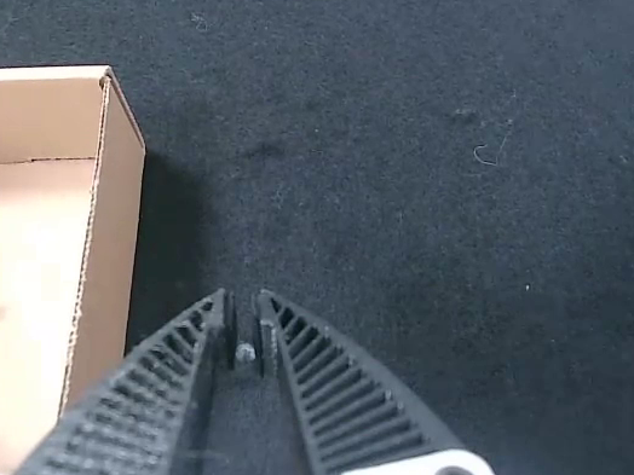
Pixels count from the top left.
40 centimeters: is the cardboard box at x=4, y=256 farther than that from the camera? Answer in JSON.

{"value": false}

Quick sanity check: the spot at pixel x=143, y=142 more than 10 centimeters out from the camera? Answer in JSON.

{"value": true}

Report the depth value at the spot at pixel x=223, y=18. (in cm) Answer in JSON.

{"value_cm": 27.4}

